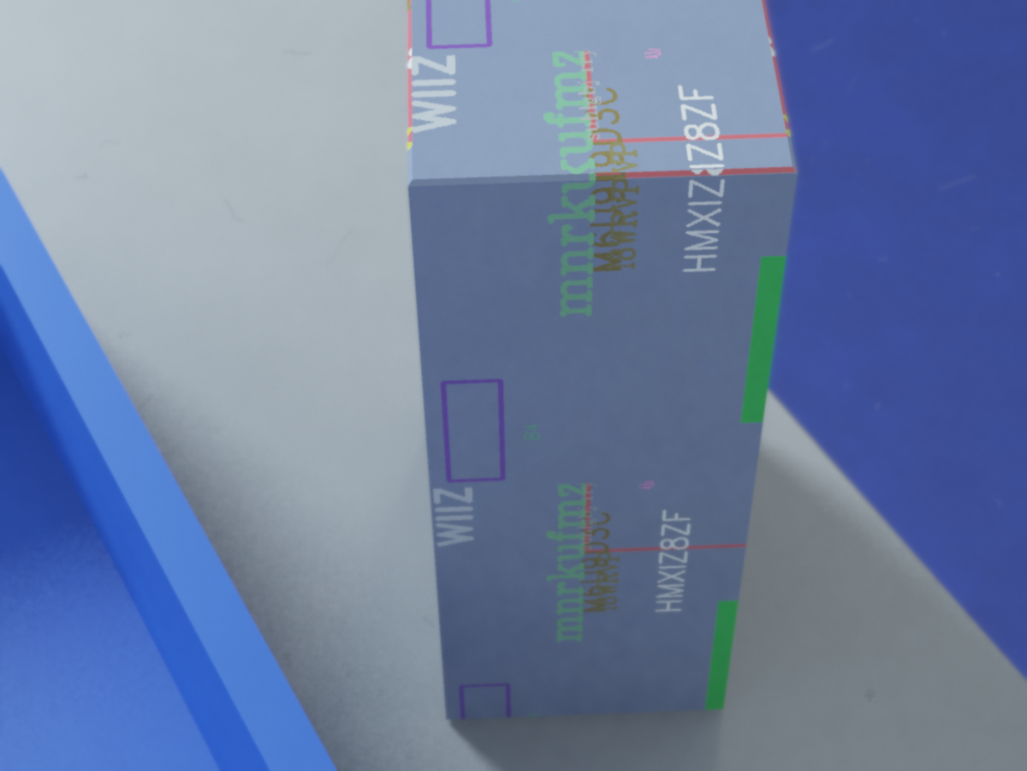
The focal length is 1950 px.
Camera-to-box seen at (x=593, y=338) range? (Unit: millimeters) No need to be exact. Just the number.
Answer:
349
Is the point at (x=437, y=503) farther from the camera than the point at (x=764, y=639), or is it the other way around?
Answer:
point at (x=764, y=639)
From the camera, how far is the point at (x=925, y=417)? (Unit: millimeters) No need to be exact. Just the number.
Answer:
1442
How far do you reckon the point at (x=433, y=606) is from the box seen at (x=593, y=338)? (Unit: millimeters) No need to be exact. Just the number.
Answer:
139
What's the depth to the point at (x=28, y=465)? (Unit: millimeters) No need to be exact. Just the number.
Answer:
494
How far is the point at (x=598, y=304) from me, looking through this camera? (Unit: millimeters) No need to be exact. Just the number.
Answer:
342
